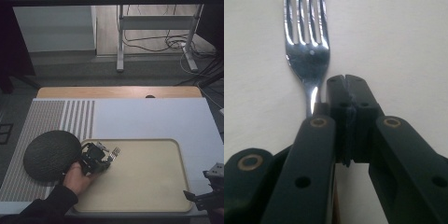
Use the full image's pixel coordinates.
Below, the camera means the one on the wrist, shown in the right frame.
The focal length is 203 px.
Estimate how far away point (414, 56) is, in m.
0.125
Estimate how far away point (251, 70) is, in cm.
11.0
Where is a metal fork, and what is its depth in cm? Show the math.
Location: (307, 46)
Opposite edges: (287, 59), (329, 55)
Size in the image = √((329 − 287)² + (59 − 55)²) = 42 px
Actual size ≈ 2.4 cm
Distance from the camera = focal length × actual size ÷ size in the image = 203 × 2.4 ÷ 42 = 11.6 cm
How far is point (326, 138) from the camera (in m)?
0.070
